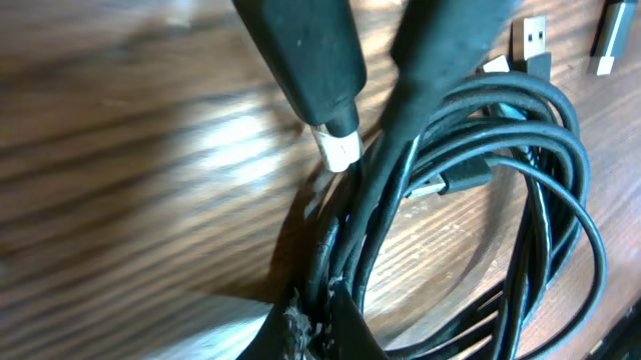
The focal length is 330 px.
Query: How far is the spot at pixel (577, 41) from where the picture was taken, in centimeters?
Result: 13.2 cm
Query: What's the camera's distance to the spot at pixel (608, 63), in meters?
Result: 0.145 m
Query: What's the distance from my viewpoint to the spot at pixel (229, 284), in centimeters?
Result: 8.6 cm
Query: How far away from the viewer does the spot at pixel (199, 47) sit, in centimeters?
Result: 6.4 cm
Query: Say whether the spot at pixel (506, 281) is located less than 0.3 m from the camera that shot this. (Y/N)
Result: Y
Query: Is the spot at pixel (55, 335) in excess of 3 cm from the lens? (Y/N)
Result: Y
